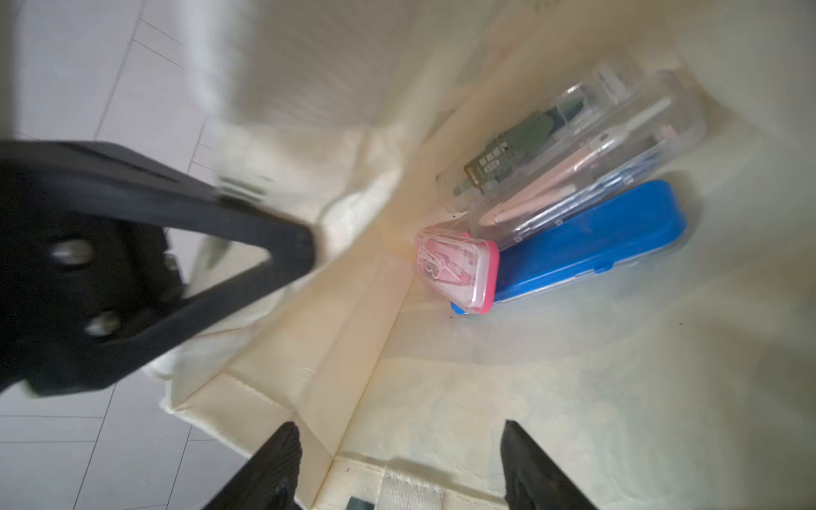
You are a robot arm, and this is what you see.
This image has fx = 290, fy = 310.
forward gap from the gripper tips along the gripper's axis to the blue case near (636, 224) (inches) = 3.6
tool-frame planar fingertip move to the blue case near (636, 224) (inches) = right 5.2 / up 1.5
forward end effector travel left to the pink case near (457, 261) (inches) = 5.8
sideways alignment to the pink case near (457, 261) (inches) = right 1.9
